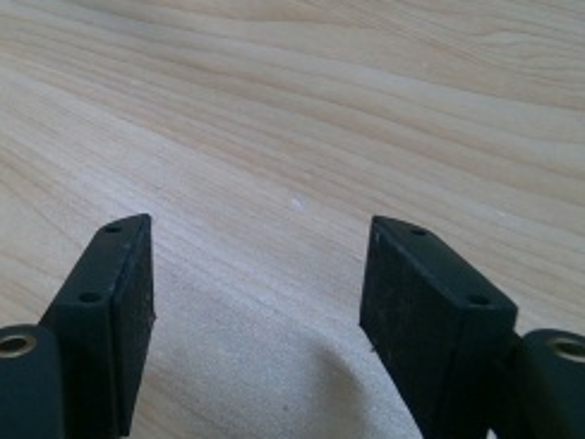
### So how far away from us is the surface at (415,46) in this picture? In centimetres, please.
The depth is 19.2 centimetres.

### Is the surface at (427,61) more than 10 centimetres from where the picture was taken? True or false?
True.

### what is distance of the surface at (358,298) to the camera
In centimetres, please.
Depth: 12.8 centimetres.

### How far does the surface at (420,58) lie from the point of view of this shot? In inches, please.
About 7.4 inches.

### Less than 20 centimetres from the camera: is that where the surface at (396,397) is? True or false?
True.

